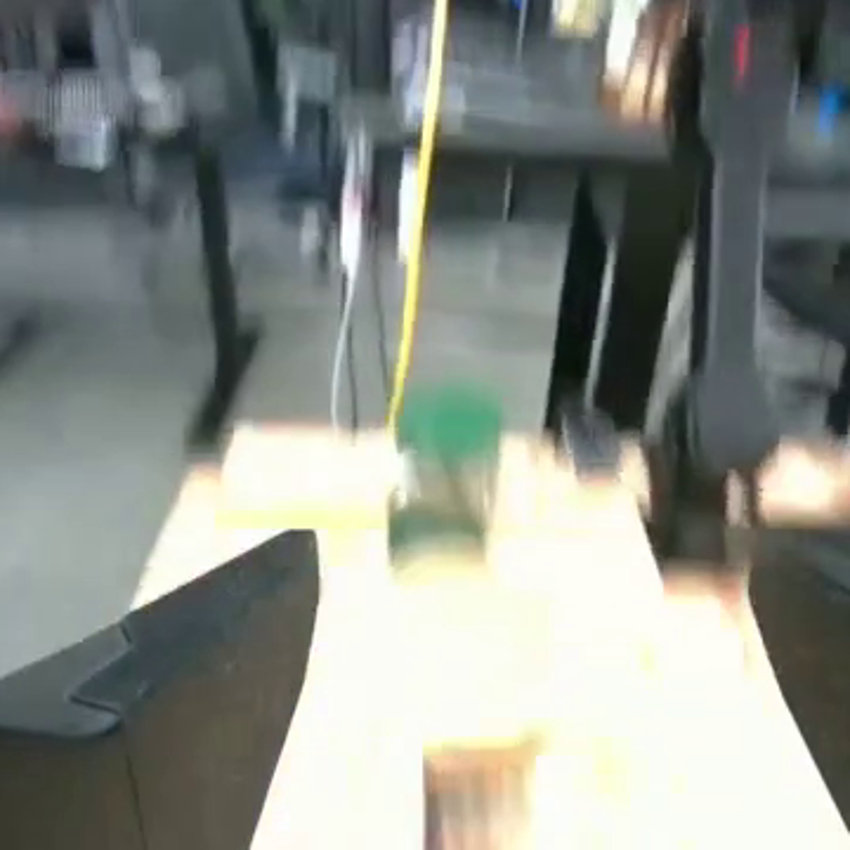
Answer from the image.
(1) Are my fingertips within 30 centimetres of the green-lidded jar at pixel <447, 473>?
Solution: yes
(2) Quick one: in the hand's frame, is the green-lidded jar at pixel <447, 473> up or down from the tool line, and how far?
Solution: down by 6.3 centimetres
